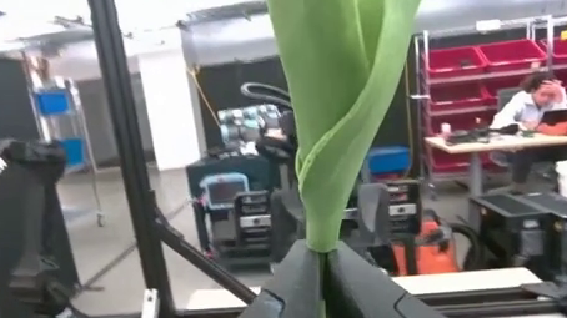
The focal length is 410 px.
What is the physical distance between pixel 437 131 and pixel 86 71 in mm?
3912

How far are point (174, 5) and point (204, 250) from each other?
314.2 centimetres

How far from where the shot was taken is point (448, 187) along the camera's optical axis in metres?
3.986

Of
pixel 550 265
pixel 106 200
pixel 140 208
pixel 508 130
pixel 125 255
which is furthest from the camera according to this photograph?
pixel 106 200

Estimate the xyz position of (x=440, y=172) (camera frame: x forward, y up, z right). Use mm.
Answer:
(3961, -140, 1552)

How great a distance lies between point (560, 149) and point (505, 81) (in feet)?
3.794

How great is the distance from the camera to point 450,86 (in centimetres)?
408.2

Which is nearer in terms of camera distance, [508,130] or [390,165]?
[508,130]

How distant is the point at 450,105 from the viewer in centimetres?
405.5

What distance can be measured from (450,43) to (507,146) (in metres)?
1.846

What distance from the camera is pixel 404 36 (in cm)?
8.8

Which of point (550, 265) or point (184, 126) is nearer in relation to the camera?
point (550, 265)

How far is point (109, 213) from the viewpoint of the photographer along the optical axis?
4.766 m

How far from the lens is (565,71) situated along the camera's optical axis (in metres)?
4.013

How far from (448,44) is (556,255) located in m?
2.824

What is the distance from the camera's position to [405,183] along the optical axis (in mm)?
394

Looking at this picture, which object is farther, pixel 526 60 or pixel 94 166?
pixel 94 166

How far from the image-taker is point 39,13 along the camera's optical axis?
460.2cm

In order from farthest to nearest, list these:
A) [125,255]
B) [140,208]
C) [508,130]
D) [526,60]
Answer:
1. [526,60]
2. [125,255]
3. [508,130]
4. [140,208]

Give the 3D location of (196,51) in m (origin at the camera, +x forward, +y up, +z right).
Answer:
(4.960, 1.291, -1.048)

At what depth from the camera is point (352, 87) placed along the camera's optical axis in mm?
88

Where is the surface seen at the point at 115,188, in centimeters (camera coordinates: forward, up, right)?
(527.8, -40.0, -221.1)

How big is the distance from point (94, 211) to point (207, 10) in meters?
2.706
